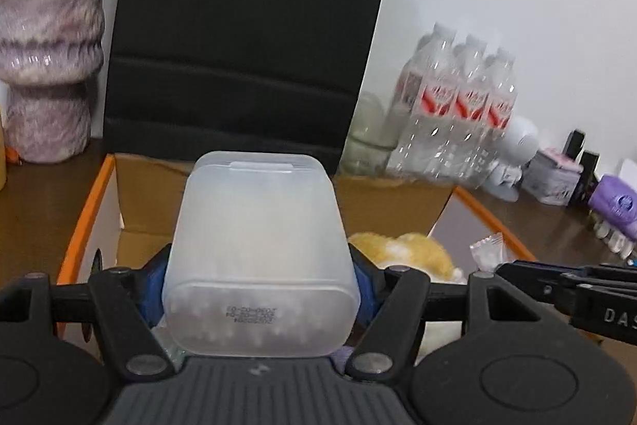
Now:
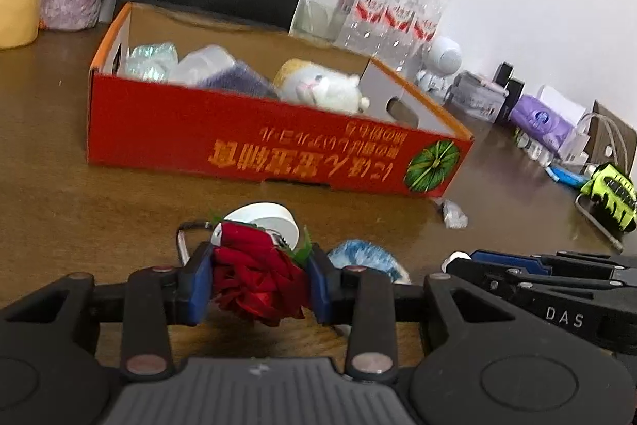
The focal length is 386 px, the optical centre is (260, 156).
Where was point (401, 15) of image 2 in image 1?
[473, 101]
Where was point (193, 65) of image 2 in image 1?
hidden
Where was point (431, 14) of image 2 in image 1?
[506, 93]
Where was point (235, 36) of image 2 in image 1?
hidden
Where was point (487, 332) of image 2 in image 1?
on the gripper
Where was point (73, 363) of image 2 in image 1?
on the gripper
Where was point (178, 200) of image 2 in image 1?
out of view
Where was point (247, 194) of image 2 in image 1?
out of view
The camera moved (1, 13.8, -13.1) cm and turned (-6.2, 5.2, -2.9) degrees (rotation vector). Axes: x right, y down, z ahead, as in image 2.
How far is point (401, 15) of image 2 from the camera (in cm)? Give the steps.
In image 1: (473, 101)
Lens distortion: too large to triangulate
Depth by eye ≈ 62.9 cm
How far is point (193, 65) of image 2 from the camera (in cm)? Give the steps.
In image 1: hidden, so can't triangulate
Depth by eye ≈ 33.1 cm
